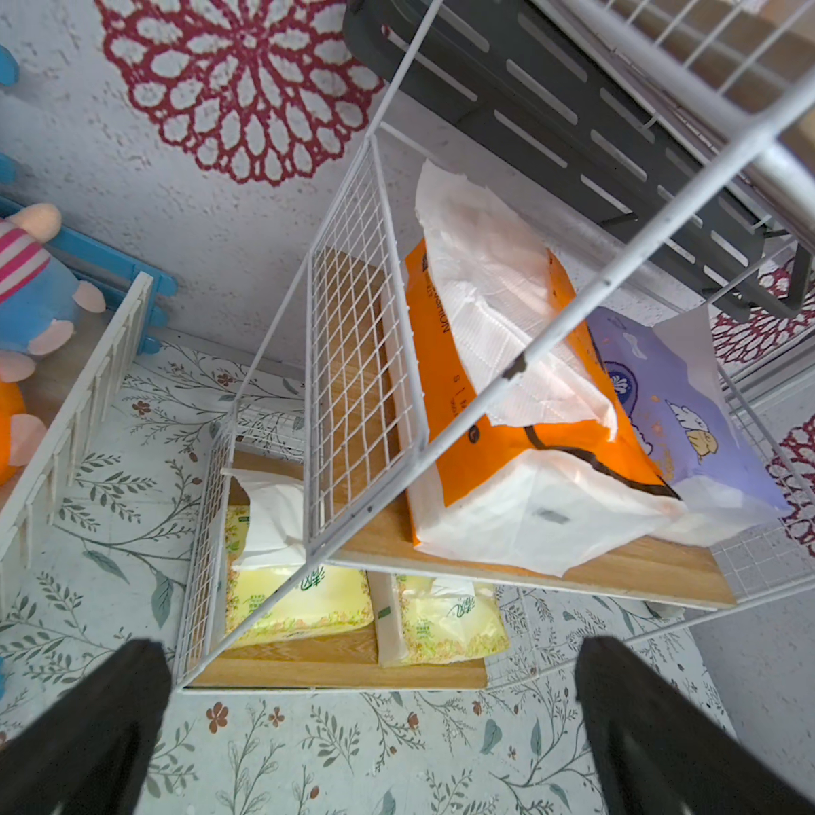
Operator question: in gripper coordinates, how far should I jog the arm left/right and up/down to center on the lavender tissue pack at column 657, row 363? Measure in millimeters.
In the end effector's frame, pointing the fingers straight at the lavender tissue pack at column 657, row 363 calls for a shift of 176 mm right and 22 mm down.

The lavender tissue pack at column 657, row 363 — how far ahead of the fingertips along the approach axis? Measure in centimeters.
20.9 cm in the pointing direction.

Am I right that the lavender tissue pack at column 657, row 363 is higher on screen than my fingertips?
Yes.

